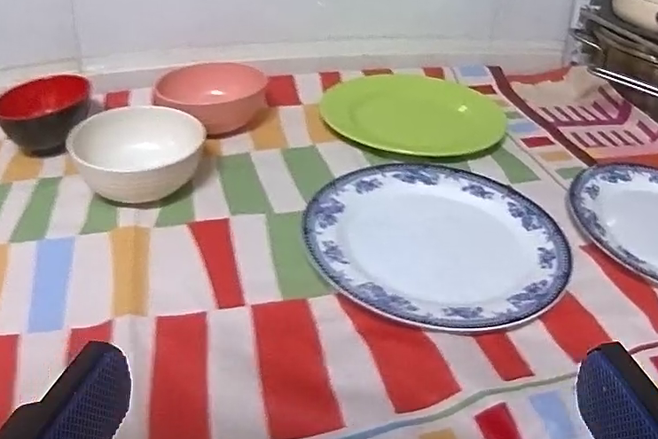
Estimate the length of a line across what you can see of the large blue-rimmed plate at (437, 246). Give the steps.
True span ≈ 21.8 cm
Edge pixels: (302, 216), (569, 278)
Apparent span = √((569 − 302)² + (278 − 216)²) = 274 px
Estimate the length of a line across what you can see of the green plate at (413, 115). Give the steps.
True span ≈ 22.2 cm
Edge pixels: (318, 110), (507, 121)
Apparent span = √((507 − 318)² + (121 − 110)²) = 189 px
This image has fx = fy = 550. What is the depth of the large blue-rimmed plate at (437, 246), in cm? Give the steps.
Distance from the camera = focal length × true span / apparent span = 550 × 21.8 / 274 = 43.8 cm
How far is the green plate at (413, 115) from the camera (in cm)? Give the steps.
Distance from the camera = focal length × true span / apparent span = 550 × 22.2 / 189 = 64.6 cm
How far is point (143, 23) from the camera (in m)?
0.653
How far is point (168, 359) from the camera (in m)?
0.326
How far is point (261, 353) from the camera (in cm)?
33.9
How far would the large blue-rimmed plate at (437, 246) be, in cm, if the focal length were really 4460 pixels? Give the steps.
Distance from the camera = focal length × true span / apparent span = 4460 × 21.8 / 274 = 354.8 cm
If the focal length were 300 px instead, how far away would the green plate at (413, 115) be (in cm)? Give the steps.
Distance from the camera = focal length × true span / apparent span = 300 × 22.2 / 189 = 35.2 cm
